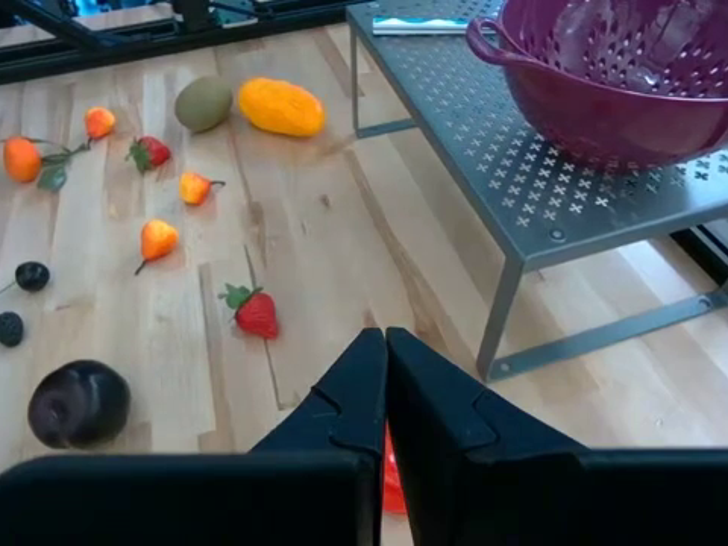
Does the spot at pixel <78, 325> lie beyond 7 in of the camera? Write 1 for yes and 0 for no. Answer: 1
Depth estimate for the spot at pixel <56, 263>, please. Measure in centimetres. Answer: Maybe 43.5 cm.
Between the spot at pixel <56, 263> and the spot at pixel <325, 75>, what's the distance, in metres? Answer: Roughly 0.387 m.
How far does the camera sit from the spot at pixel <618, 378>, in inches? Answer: Approximately 14.0 in.
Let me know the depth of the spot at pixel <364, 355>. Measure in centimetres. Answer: I'd say 8.9 cm.
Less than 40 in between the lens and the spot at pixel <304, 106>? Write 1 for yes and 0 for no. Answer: 1
